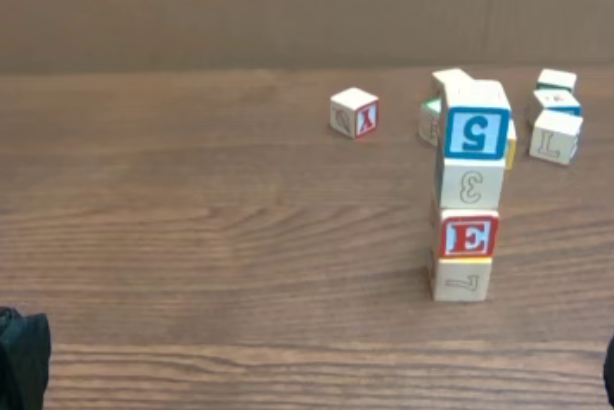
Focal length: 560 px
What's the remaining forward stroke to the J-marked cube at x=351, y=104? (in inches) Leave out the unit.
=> 14.5
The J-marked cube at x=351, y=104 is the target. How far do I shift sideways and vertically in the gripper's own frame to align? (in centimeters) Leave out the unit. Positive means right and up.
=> (3.7, -10.7)
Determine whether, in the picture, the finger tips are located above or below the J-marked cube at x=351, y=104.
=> below
